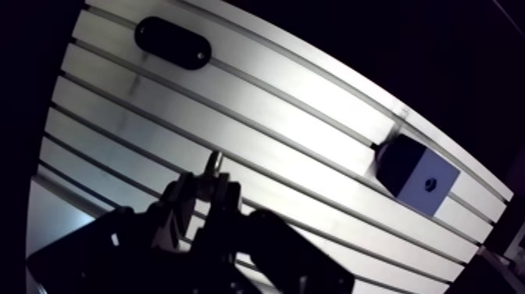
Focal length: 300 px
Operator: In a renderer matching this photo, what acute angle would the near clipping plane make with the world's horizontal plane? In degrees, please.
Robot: approximately 16 deg
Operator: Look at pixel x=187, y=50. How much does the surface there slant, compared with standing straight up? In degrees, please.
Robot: approximately 87 deg
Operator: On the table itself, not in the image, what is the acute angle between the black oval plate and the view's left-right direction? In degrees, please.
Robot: approximately 28 deg
